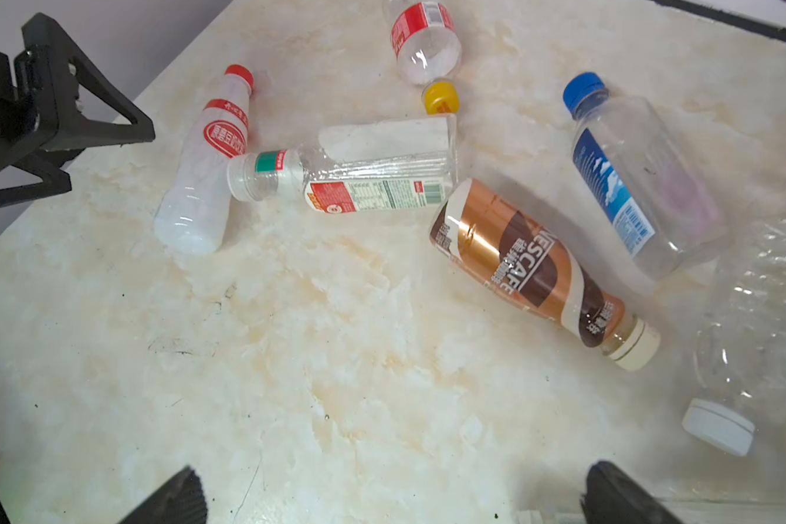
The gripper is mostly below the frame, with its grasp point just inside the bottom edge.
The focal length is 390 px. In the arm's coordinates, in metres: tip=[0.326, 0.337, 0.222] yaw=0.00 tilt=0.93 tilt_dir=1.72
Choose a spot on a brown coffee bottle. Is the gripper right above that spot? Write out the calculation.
Brown coffee bottle: at (524, 262)
Where the gripper would land: (452, 479)
Gap right in the picture ≈ 0.057 m
Gap up in the picture ≈ 0.122 m
Picture right, in the arm's axes = (cos(yaw), sin(yaw)) = (cos(0.00), sin(0.00)) = (1.000, 0.000)
Picture up, in the arm's axes = (-sin(yaw), cos(yaw)) = (0.000, 1.000)
Move = gap right × picture right + gap up × picture up = 0.057 × (1.000, 0.000) + 0.122 × (0.000, 1.000) = (0.057, 0.122) m
Goal = tip + move = (0.326, 0.337) + (0.057, 0.122) = (0.383, 0.459) m
Distance to move = √(0.057² + 0.122²) = 0.135 m
Lined up (within 0.02 m)? 0.135 ≥ 0.02, so no
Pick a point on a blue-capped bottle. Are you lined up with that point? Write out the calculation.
Blue-capped bottle: at (639, 183)
Where the gripper would land: (452, 479)
Gap right in the picture ≈ 0.140 m
Gap up in the picture ≈ 0.173 m
Picture right, in the arm's axes = (cos(yaw), sin(yaw)) = (cos(0.00), sin(0.00)) = (1.000, 0.000)
Picture up, in the arm's axes = (-sin(yaw), cos(yaw)) = (0.000, 1.000)
Move = gap right × picture right + gap up × picture up = 0.140 × (1.000, 0.000) + 0.173 × (0.000, 1.000) = (0.140, 0.173) m
Goal = tip + move = (0.326, 0.337) + (0.140, 0.173) = (0.466, 0.510) m
Distance to move = √(0.140² + 0.173²) = 0.223 m
Lined up (within 0.02 m)? 0.223 ≥ 0.02, so no
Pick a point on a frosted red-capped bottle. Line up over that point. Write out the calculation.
Frosted red-capped bottle: at (207, 169)
Where the gripper would land: (452, 479)
Gap right in the picture ≈ -0.205 m
Gap up in the picture ≈ 0.230 m
Picture right, in the arm's axes = (cos(yaw), sin(yaw)) = (cos(0.00), sin(0.00)) = (1.000, 0.000)
Picture up, in the arm's axes = (-sin(yaw), cos(yaw)) = (0.000, 1.000)
Move = gap right × picture right + gap up × picture up = -0.205 × (1.000, 0.000) + 0.230 × (0.000, 1.000) = (-0.205, 0.230) m
Goal = tip + move = (0.326, 0.337) + (-0.205, 0.230) = (0.121, 0.567) m
Distance to move = √((-0.205)² + 0.230²) = 0.308 m
Lined up before the move (within 0.02 m)? 0.308 ≥ 0.02, so no
